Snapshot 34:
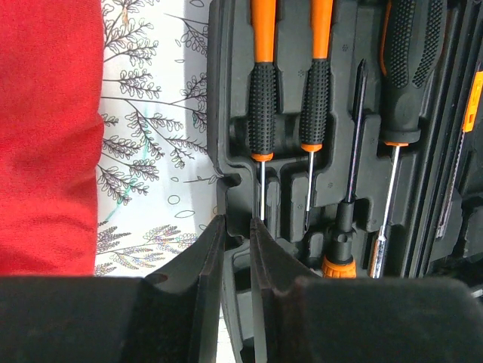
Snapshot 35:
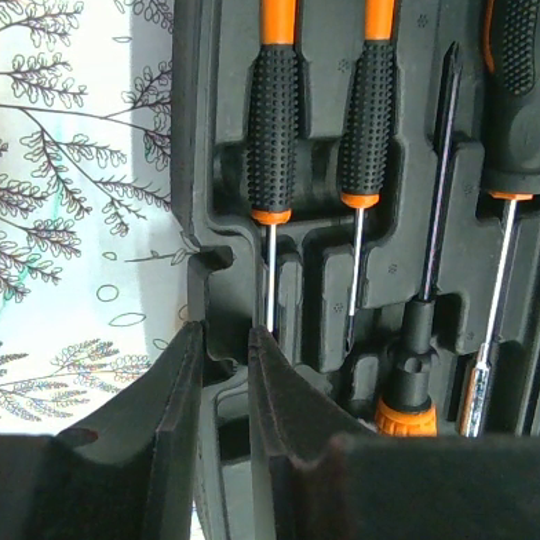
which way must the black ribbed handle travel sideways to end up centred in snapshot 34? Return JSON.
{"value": "left"}

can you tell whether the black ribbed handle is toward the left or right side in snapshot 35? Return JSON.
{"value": "right"}

